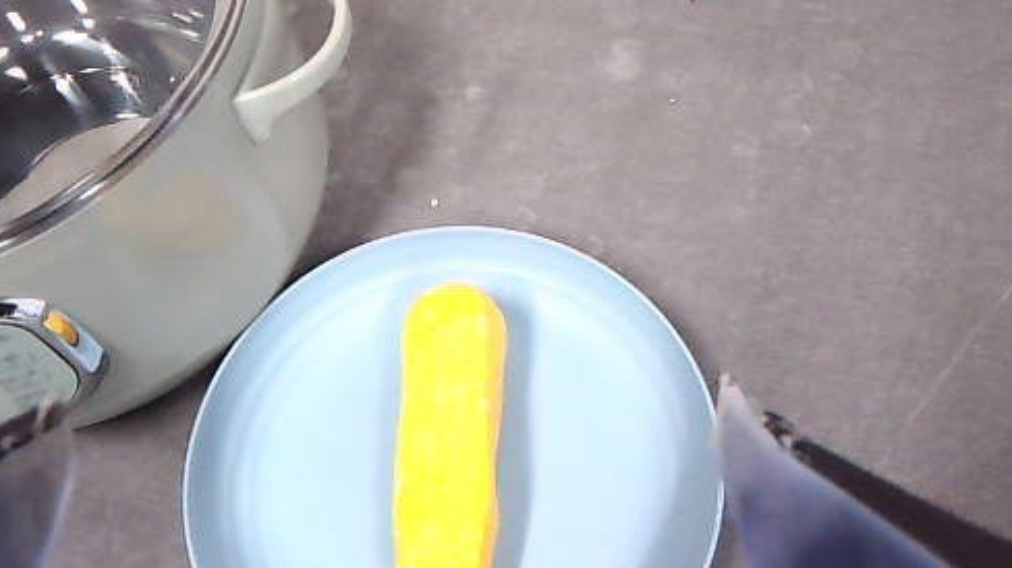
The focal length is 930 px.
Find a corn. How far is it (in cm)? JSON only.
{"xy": [453, 326], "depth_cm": 35.9}
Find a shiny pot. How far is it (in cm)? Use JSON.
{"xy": [27, 185], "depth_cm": 46.3}
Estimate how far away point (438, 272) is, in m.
0.407
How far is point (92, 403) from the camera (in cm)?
36.6
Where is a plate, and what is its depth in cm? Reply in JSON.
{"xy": [608, 488], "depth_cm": 35.0}
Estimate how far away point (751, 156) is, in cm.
42.7
